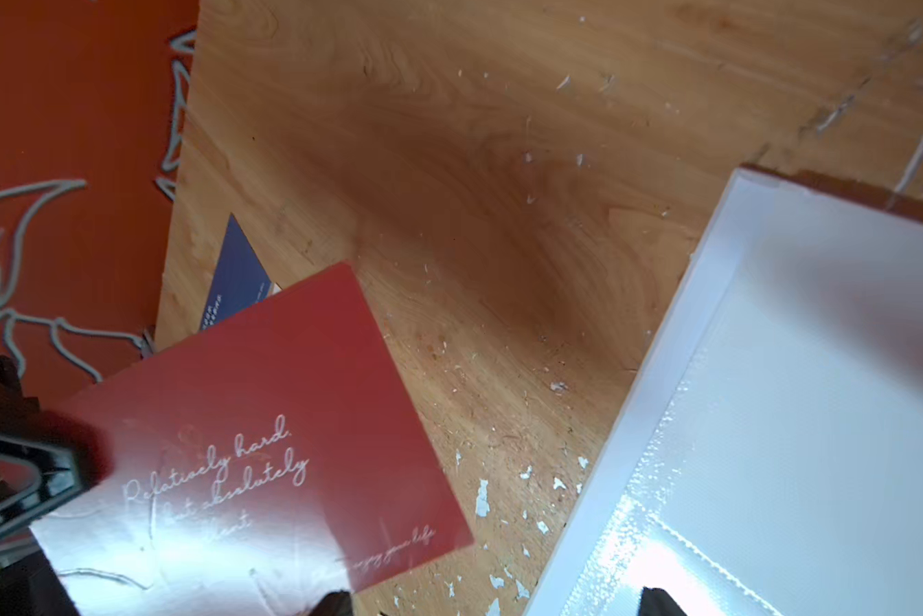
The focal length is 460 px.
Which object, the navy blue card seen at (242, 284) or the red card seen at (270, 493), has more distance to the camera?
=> navy blue card
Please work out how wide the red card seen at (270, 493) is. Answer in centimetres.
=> 9.0
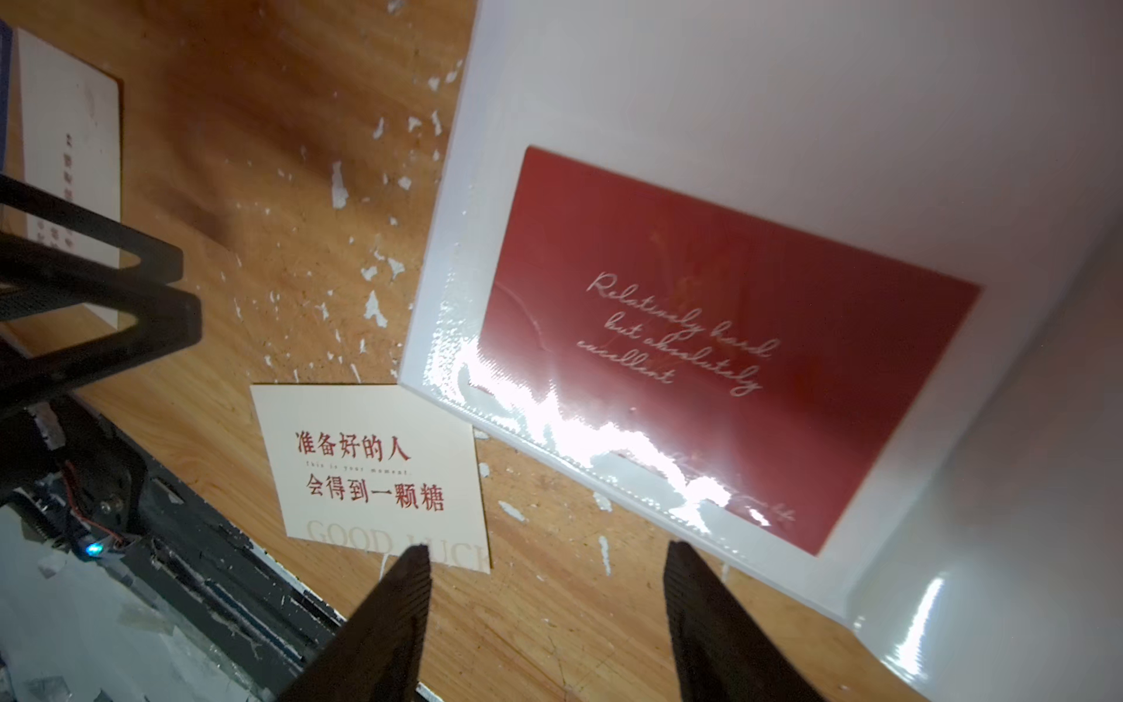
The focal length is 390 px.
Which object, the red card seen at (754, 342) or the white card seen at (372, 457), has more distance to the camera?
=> white card
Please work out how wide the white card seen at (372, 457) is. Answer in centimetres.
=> 9.6
